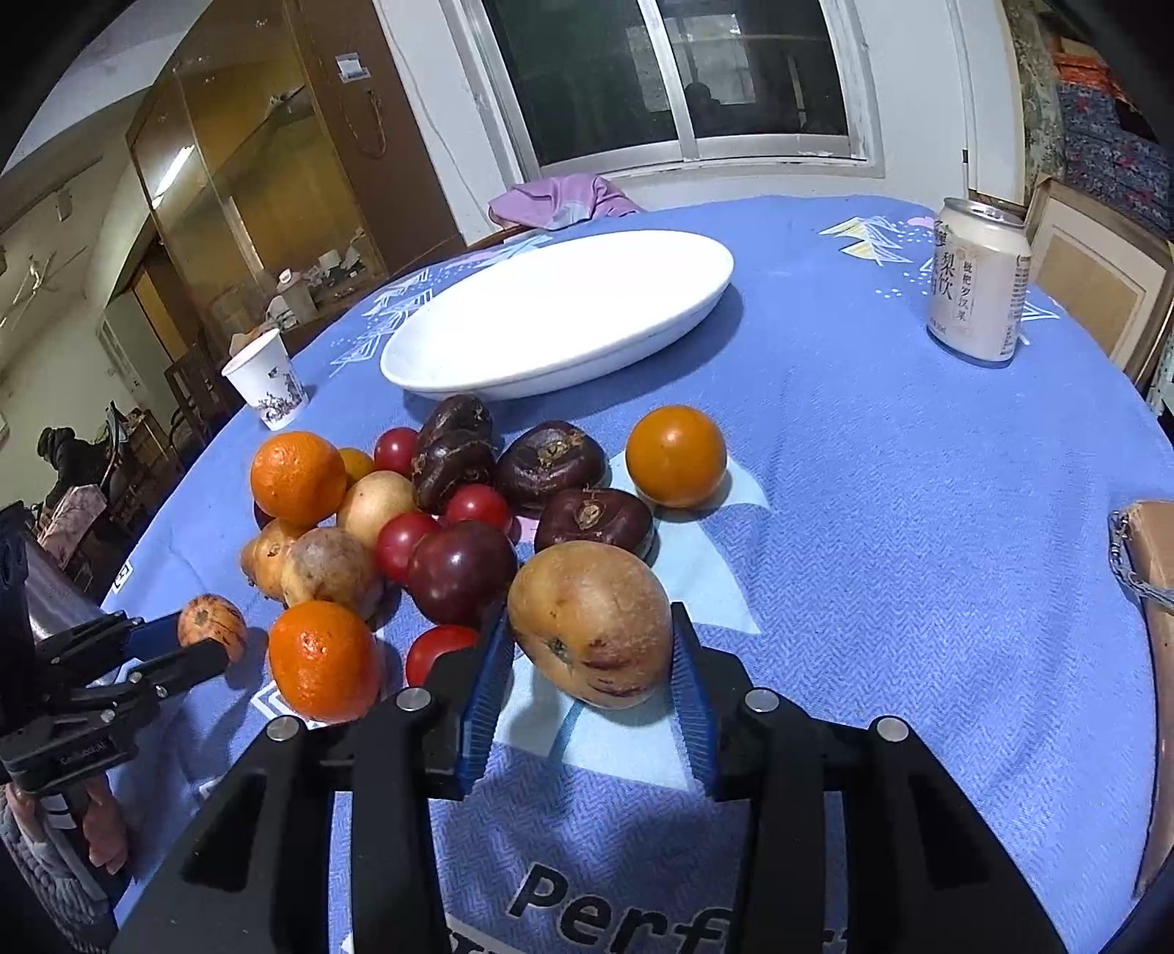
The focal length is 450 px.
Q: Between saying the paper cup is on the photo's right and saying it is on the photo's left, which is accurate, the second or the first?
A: The second
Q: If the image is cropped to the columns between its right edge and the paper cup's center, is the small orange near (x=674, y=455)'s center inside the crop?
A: Yes
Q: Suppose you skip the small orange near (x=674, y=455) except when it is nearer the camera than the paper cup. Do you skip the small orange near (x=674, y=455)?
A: No
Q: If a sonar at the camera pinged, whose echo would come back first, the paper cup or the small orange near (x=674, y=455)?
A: The small orange
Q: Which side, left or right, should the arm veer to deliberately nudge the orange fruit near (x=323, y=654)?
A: Left
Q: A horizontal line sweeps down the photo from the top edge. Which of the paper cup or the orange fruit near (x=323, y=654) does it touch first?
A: The paper cup
